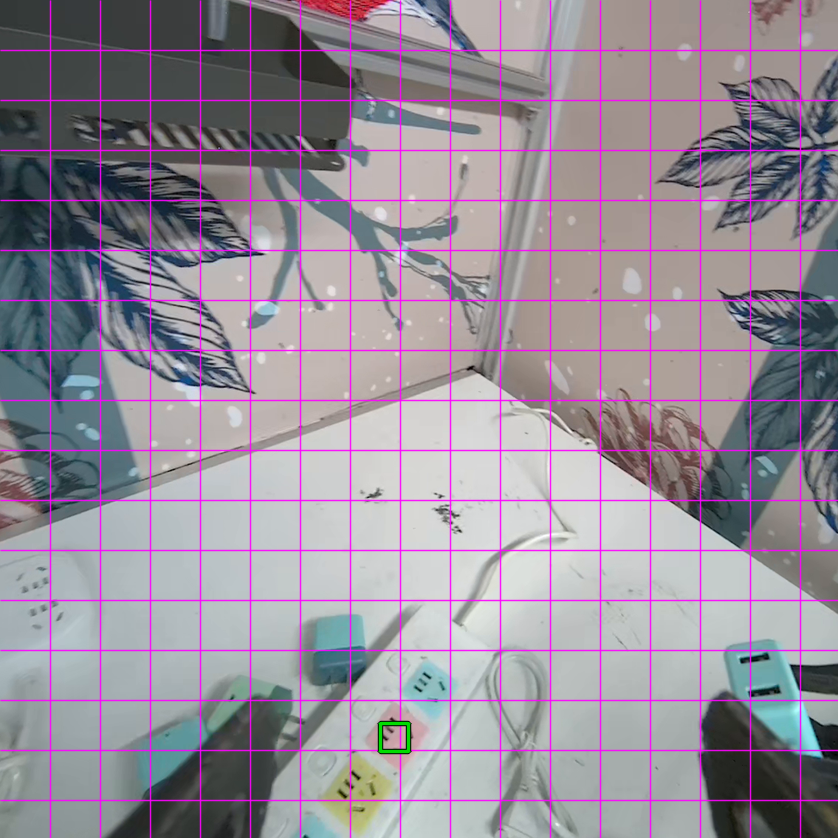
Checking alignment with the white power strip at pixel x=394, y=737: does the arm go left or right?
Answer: For the white power strip at pixel x=394, y=737, it's left.
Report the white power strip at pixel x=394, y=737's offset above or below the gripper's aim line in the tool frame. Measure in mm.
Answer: Looks like 259 millimeters down.
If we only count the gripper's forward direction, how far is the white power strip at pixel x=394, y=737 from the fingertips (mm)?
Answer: About 170 millimeters along the axis.
